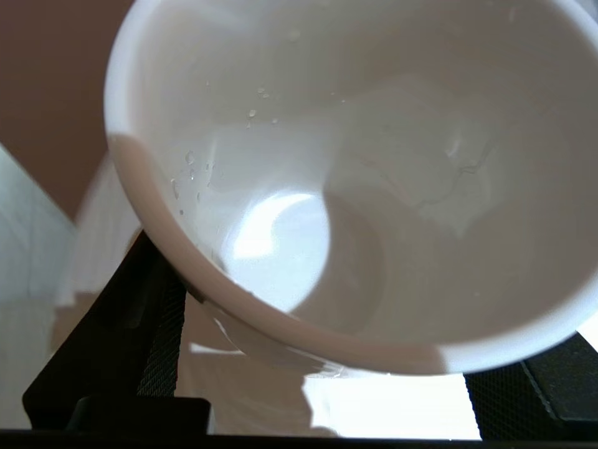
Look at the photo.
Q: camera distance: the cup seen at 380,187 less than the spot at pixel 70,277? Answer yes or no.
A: Yes.
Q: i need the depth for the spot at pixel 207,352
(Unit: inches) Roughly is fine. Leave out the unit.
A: 9
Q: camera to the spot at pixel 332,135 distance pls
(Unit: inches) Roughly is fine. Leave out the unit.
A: 5
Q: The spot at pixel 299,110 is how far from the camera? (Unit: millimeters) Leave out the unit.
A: 118
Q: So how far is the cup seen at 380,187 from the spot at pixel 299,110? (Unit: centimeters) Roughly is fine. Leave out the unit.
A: 4
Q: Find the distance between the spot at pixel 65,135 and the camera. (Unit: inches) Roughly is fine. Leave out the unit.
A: 12
